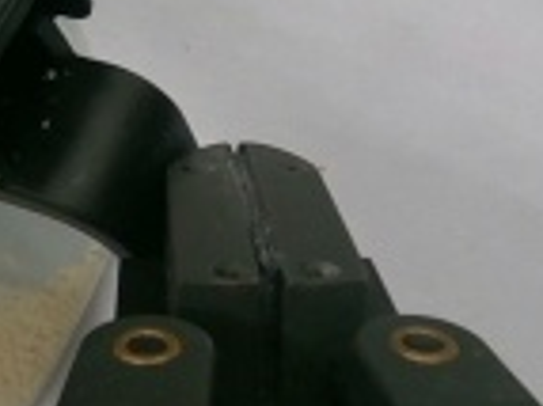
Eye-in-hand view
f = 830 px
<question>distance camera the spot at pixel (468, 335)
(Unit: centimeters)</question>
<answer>about 7.5 centimetres</answer>
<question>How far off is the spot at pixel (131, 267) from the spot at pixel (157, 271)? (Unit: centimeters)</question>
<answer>about 0.3 centimetres</answer>
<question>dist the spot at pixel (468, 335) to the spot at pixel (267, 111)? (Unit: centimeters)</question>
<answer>about 10.5 centimetres</answer>
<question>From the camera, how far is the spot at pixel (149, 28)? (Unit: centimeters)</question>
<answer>about 18.6 centimetres</answer>
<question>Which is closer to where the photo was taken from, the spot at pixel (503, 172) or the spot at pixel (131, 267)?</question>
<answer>the spot at pixel (131, 267)</answer>
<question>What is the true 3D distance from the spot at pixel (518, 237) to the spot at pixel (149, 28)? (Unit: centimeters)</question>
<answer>about 9.1 centimetres</answer>
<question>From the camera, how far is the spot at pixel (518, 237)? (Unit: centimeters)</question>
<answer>about 15.7 centimetres</answer>
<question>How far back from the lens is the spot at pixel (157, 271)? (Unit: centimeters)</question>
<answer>about 8.9 centimetres</answer>
